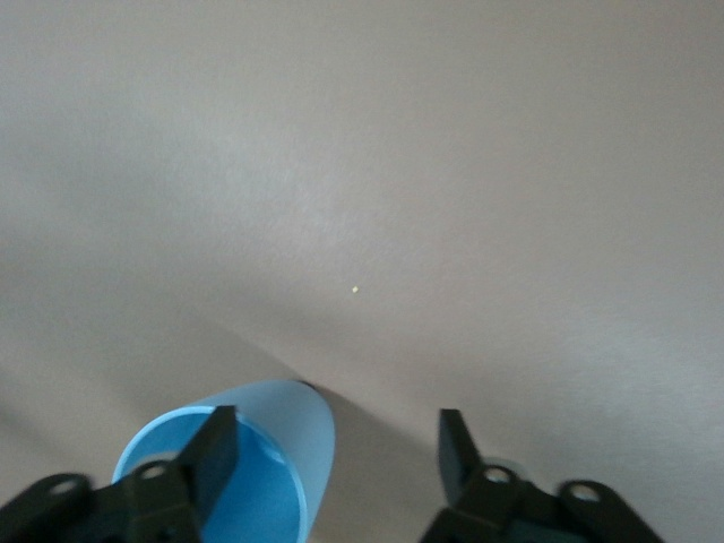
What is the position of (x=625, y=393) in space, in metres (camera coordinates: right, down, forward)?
(0.146, 0.066, 0.244)

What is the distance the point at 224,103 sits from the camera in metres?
0.277

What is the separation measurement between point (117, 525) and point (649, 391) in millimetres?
259

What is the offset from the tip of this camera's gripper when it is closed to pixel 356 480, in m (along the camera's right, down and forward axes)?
(0.005, 0.059, 0.096)

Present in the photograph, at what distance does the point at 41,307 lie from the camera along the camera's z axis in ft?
0.945

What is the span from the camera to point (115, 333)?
0.281 metres

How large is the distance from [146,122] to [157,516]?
0.264 meters

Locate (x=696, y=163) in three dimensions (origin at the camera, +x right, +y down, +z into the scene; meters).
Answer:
(0.185, -0.063, 0.243)

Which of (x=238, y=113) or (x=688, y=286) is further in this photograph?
(x=238, y=113)

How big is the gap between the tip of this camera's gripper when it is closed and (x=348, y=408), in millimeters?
100

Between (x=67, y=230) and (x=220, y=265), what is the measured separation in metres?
0.110

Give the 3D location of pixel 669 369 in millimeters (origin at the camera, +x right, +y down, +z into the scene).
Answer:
(169, 52, 242)

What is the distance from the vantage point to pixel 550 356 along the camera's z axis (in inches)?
9.82

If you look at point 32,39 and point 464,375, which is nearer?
point 464,375

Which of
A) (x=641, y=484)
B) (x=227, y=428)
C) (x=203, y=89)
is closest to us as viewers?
(x=227, y=428)

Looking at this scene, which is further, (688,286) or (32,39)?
(32,39)

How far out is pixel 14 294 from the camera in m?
0.291

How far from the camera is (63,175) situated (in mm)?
289

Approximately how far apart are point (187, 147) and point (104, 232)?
0.256ft

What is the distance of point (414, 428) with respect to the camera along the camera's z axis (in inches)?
10.13

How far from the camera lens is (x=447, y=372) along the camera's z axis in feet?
0.840

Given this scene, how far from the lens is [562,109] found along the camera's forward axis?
0.252 metres

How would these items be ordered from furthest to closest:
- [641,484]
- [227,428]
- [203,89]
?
[203,89] → [641,484] → [227,428]

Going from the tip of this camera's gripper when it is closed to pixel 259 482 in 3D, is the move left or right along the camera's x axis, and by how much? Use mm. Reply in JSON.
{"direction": "left", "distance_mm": 49}

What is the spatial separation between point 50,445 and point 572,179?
1.204 feet

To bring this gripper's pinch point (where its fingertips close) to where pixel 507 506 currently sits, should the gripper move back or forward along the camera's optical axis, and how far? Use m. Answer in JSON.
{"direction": "back", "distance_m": 0.064}

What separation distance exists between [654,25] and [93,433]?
16.56 inches
